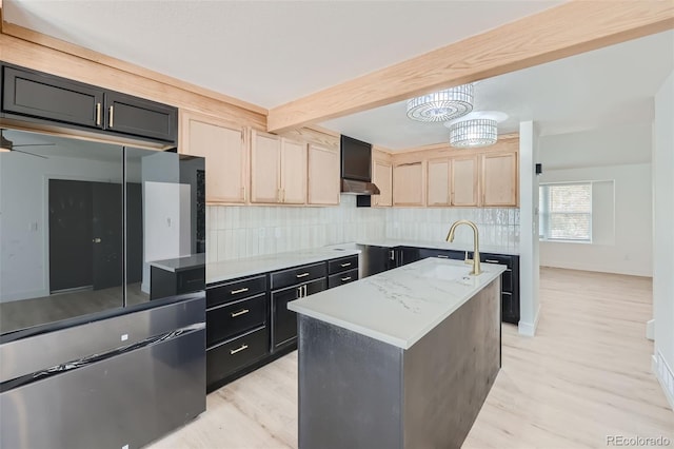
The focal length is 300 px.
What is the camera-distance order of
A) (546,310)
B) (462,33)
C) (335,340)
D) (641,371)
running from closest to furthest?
(335,340)
(462,33)
(641,371)
(546,310)

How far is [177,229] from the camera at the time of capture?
6.42 ft

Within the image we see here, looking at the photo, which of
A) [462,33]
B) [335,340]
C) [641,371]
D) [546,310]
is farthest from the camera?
[546,310]

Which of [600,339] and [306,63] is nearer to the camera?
[306,63]

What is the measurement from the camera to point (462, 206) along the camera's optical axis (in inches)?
169

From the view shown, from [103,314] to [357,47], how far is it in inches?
82.4

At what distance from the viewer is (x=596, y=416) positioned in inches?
81.2

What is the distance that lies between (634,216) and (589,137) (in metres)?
2.69

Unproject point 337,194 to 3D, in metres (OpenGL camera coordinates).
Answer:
(0.01, 0.39, -3.88)

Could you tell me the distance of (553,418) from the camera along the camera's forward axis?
6.71ft

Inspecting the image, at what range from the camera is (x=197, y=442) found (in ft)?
6.06

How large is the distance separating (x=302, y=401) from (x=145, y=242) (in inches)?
50.2

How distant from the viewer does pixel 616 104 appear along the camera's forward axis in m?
2.76

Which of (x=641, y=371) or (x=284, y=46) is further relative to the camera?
(x=641, y=371)

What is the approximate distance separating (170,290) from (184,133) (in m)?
1.22

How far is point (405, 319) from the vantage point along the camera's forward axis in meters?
1.32

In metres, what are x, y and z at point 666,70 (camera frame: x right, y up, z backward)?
(2.28, 1.07, -2.09)

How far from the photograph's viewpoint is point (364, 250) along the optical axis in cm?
450

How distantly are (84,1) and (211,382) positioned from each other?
241cm

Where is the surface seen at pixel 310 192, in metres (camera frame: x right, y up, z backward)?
(-0.31, 0.37, -3.51)

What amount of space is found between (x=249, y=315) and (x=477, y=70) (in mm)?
2399

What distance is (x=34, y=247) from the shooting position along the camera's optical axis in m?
1.43

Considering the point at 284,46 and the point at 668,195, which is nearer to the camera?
the point at 284,46
